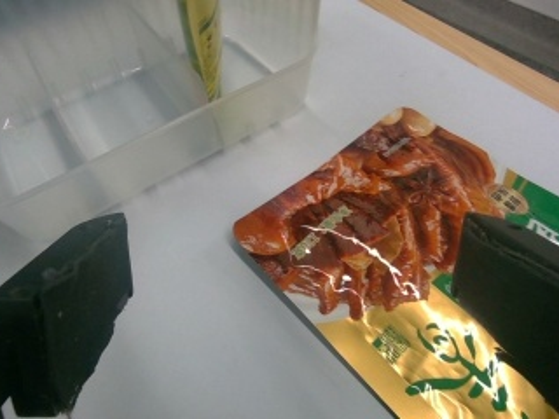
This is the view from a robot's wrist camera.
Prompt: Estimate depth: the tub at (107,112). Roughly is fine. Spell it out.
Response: twenty-nine centimetres

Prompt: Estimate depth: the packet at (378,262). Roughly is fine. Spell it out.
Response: twenty centimetres

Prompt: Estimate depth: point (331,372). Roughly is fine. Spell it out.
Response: eighteen centimetres

